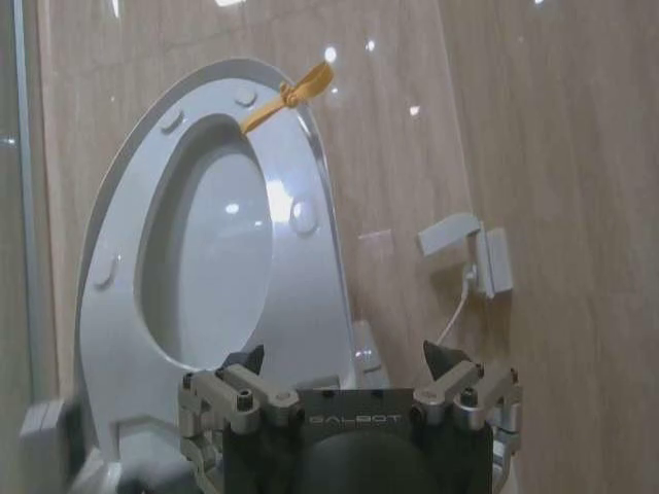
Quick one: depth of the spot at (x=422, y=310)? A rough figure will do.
73 centimetres
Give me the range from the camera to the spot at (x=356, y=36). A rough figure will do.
80 centimetres
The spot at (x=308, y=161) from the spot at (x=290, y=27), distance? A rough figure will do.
50 centimetres
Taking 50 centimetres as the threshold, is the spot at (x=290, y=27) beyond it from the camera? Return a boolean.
True
